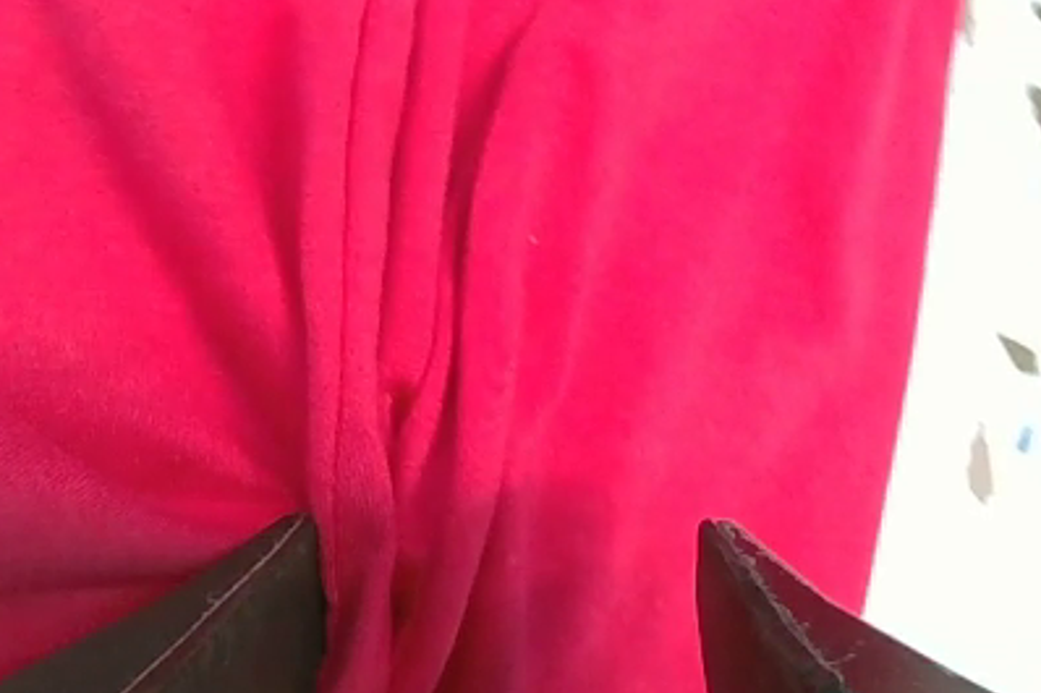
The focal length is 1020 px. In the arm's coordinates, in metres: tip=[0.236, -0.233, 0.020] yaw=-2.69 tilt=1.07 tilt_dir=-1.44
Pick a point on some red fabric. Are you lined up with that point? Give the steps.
Red fabric: pixel (404, 137)
Spot straight below the gripper: (483, 547)
Error right in the image ≈ -0.012 m
Error up in the image ≈ 0.064 m
Image right, in the arm's axes = (cos(yaw), sin(yaw)) = (cos(-2.69), sin(-2.69)) = (-0.900, -0.436)
Image up, in the arm's axes = (-sin(yaw), cos(yaw)) = (0.436, -0.900)
Move = error right * image right + error up * image up = -0.012 * (-0.900, -0.436) + 0.064 * (0.436, -0.900) = (0.039, -0.052) m
New position = tip + move = (0.236, -0.233) + (0.039, -0.052) = (0.275, -0.285) m
Distance to move = sqrt(0.039^2 + (-0.052)^2) = 0.065 m
Lined up (within 0.02 m)? 0.065 >= 0.02, so no
